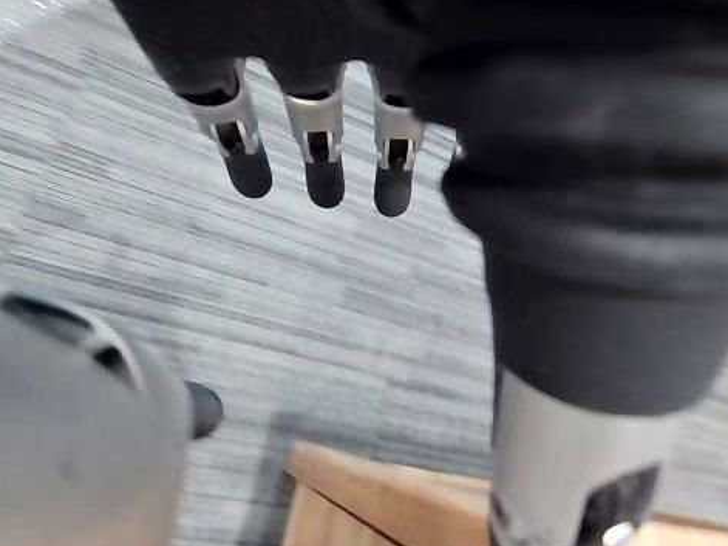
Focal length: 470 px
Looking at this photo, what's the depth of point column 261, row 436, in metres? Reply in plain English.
0.549 meters or so.
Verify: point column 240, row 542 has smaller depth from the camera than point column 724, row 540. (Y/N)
N.
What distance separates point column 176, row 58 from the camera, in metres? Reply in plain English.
Somewhere near 0.086 meters.
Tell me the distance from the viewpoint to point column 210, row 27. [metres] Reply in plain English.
Roughly 0.074 meters.
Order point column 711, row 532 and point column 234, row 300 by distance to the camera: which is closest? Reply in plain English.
I'd say point column 711, row 532.
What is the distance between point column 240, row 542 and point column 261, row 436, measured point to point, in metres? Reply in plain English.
Roughly 0.113 meters in a straight line.
